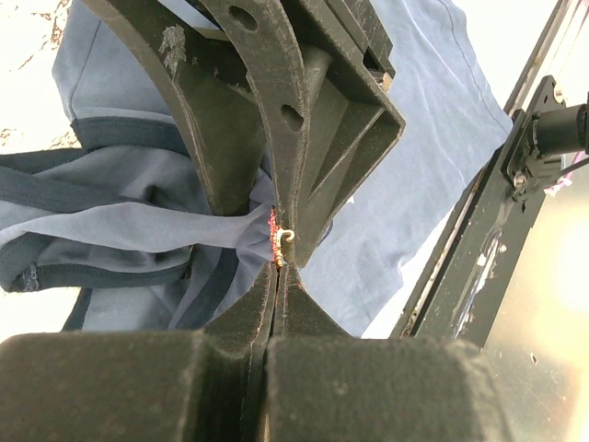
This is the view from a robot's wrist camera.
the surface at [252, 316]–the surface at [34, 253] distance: 18.6 centimeters
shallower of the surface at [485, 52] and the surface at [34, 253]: The surface at [34, 253]
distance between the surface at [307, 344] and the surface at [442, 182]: 41.5 centimeters
